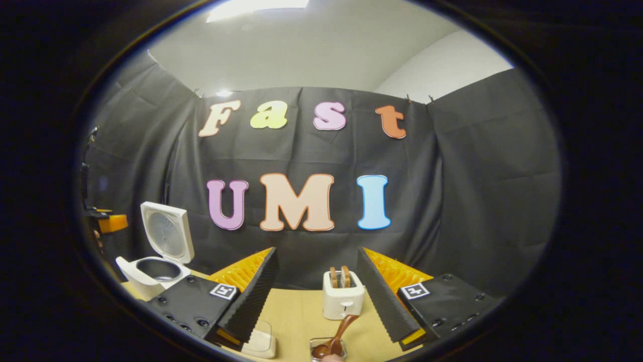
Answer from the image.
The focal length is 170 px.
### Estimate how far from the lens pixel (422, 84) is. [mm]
1351

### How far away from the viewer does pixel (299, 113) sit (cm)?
94.3

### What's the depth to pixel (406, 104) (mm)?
1132

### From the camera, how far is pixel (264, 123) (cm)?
88.2

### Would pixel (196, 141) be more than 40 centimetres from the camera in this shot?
yes

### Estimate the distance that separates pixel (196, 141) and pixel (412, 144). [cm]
145.0

